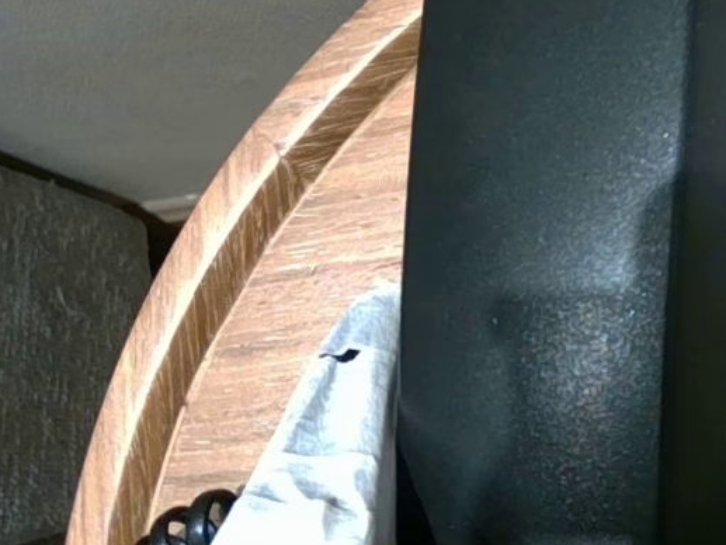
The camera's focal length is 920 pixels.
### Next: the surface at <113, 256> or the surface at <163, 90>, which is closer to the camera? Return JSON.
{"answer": "surface at <163, 90>"}

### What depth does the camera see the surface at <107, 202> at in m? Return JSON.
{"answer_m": 0.760}

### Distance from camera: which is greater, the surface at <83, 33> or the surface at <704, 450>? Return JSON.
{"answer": "surface at <83, 33>"}

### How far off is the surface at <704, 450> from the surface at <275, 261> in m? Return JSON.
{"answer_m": 0.144}

